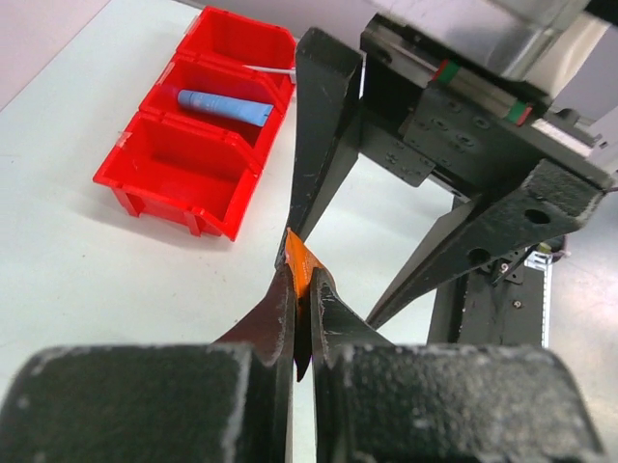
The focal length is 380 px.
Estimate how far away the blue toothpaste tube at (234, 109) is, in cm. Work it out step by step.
Actual size ≈ 14.6 cm
Edge pixels: (178, 99), (268, 116)
Size in the image = √((268 - 178)² + (116 - 99)²) = 92 px
Distance = focal length · actual size / size in the image = 380 · 14.6 / 92 = 60.3 cm
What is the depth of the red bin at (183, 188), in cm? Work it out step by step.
Actual size ≈ 18.4 cm
Edge pixels: (146, 96), (271, 147)
Size in the image = √((271 - 146)² + (147 - 96)²) = 135 px
Distance = focal length · actual size / size in the image = 380 · 18.4 / 135 = 51.8 cm
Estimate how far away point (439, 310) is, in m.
0.528
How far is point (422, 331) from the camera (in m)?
0.510
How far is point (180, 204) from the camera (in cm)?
45.7
